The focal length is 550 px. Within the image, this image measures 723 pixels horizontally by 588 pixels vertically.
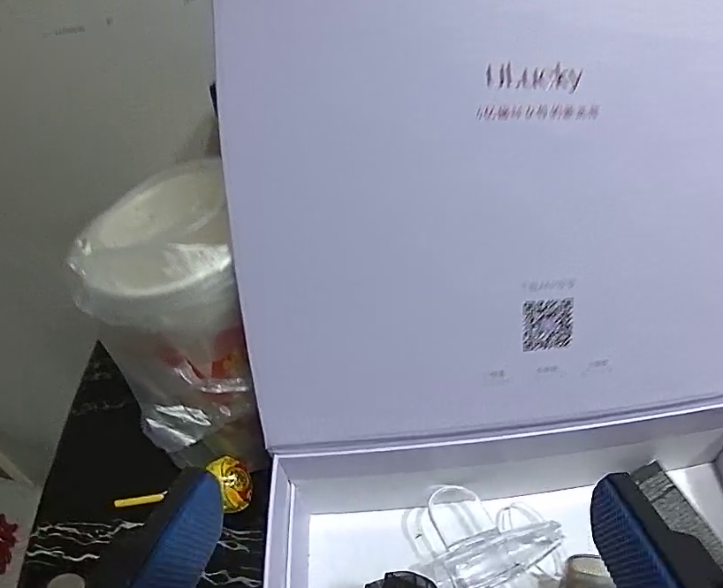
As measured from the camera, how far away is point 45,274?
0.465 m

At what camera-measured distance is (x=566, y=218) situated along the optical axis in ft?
0.603

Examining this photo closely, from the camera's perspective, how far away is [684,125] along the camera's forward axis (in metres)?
0.172

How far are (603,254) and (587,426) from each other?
0.235 ft

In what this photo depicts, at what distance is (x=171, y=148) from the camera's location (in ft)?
1.251

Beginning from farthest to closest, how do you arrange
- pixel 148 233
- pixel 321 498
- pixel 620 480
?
pixel 321 498, pixel 148 233, pixel 620 480

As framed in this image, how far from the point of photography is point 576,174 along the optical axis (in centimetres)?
18.0

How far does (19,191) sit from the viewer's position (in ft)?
1.329

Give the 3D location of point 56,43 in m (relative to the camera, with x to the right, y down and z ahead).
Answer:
(-0.228, -0.187, 0.325)

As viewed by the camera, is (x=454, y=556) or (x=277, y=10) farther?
(x=454, y=556)

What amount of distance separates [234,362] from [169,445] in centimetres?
7.3

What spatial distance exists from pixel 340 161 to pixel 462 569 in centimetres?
17.8

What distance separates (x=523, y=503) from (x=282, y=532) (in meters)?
0.114

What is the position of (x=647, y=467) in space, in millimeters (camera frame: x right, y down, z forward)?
(134, 80, 220)

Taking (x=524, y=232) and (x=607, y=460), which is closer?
(x=524, y=232)

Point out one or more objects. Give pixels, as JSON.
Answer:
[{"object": "clear plastic clip", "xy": [492, 547]}]

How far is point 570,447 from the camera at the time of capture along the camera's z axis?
0.696ft

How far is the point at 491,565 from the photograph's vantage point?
21.5 cm
